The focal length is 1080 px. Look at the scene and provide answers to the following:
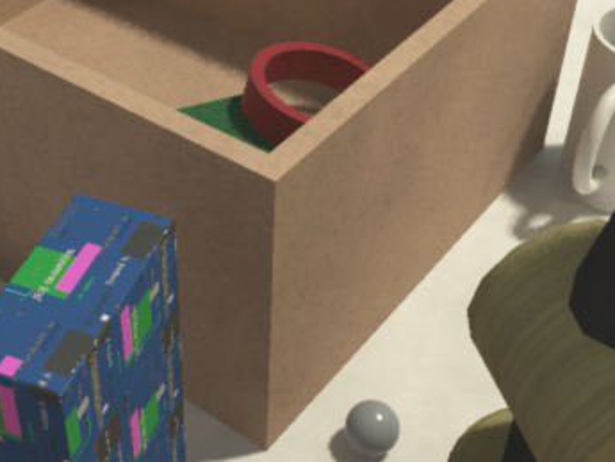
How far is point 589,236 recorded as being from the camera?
0.428 meters

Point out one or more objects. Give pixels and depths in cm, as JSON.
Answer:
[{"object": "ball", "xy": [371, 427], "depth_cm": 51.7}, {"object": "box", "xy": [82, 407], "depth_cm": 33.5}]

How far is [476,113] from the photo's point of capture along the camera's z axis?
0.580 metres

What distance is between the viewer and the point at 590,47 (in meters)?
0.634

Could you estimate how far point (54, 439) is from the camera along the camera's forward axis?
0.332m

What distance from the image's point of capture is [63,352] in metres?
0.328

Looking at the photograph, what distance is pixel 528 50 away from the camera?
0.609 m

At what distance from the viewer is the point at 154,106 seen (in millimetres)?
449

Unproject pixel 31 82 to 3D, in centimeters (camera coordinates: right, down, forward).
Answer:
(-12.5, -6.7, 47.8)

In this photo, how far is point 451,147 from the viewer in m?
0.570
